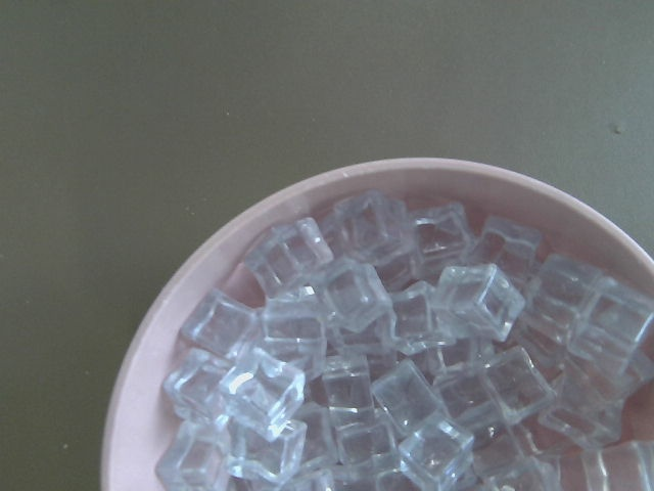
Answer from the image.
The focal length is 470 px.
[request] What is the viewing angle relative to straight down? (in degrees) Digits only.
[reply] 0
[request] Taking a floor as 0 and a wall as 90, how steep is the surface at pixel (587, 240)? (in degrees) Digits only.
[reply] 60
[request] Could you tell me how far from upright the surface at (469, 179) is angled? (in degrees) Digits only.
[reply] 24
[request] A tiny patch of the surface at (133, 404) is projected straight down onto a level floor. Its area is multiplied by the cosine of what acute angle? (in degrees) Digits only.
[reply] 64
